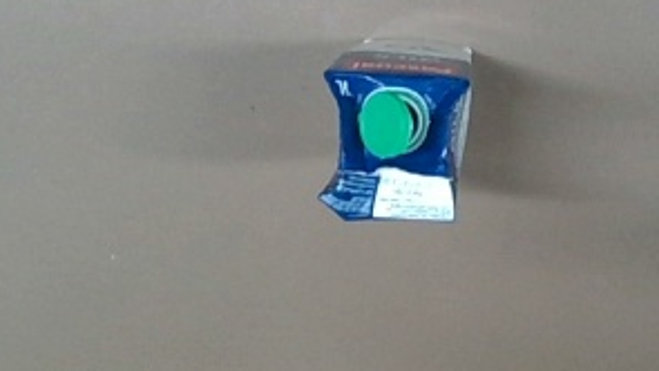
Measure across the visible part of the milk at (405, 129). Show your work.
Physical span ≈ 6.1 cm
Opposite edges: (340, 127), (465, 132)
Span in pixels = sqrt((465 - 340)^2 + (132 - 127)^2) = 125 px
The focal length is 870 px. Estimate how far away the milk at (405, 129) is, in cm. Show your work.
Distance from the camera = focal length * physical span / span in pixels = 870 * 6.1 / 125 = 42.5 cm
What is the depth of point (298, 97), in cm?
61.6
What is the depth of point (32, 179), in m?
0.635
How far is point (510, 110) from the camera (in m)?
0.609
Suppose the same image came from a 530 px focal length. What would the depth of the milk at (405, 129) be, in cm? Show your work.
Distance from the camera = focal length * physical span / span in pixels = 530 * 6.1 / 125 = 25.9 cm
